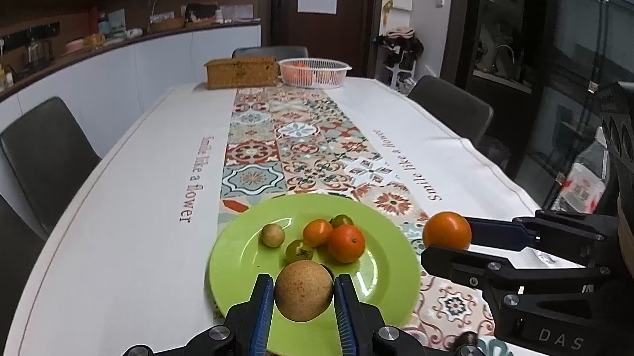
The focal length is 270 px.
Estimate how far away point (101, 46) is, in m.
1.220
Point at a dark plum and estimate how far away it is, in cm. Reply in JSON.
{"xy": [466, 339], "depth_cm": 19.9}
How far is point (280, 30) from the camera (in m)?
1.902
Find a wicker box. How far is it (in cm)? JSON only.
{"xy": [240, 71], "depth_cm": 84.5}
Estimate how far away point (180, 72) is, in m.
1.571
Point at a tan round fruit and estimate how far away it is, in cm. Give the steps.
Position in the image: (304, 290)
Edges: (303, 260), (303, 321)
Size in pixels = 321 - 260 = 61 px
Actual size: about 2.8 cm
Depth = focal length * actual size / size in pixels = 270 * 2.8 / 61 = 12.4 cm
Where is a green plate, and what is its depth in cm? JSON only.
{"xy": [235, 266], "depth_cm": 27.3}
